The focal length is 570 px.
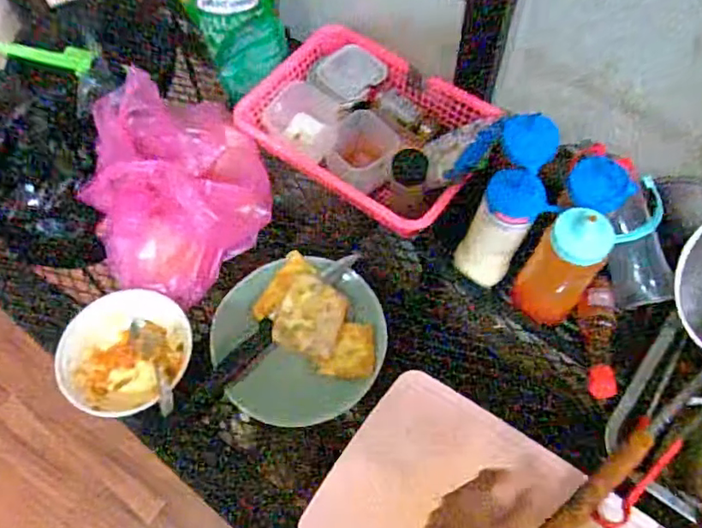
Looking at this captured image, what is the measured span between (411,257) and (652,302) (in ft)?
0.920

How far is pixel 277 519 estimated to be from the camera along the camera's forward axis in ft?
2.018

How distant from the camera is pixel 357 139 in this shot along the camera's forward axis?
762mm

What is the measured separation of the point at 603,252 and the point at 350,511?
0.381m

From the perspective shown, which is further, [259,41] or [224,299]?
[259,41]

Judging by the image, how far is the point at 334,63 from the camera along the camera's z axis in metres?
0.811

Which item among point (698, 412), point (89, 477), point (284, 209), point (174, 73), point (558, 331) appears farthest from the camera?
point (89, 477)

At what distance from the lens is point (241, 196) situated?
706 mm

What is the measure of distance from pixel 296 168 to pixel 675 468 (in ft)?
1.798

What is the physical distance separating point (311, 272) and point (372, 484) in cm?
25.9

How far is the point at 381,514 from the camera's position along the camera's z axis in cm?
63.0

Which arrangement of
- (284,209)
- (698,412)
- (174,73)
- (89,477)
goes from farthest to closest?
(89,477), (174,73), (284,209), (698,412)

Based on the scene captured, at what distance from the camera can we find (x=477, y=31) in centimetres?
71.3

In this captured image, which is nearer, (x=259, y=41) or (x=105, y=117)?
(x=105, y=117)

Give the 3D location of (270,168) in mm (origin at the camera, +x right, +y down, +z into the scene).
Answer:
(-107, -127, 759)

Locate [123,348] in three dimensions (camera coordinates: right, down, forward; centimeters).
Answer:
(-27.6, 10.3, 69.6)

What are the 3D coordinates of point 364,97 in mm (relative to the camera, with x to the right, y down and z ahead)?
(18, -231, 792)

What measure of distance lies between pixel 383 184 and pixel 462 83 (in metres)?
0.176

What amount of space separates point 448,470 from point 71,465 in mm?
1169

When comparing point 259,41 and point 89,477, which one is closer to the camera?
point 259,41

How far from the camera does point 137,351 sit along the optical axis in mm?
696

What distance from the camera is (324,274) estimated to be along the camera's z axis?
0.713 metres

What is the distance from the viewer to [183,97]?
899 mm
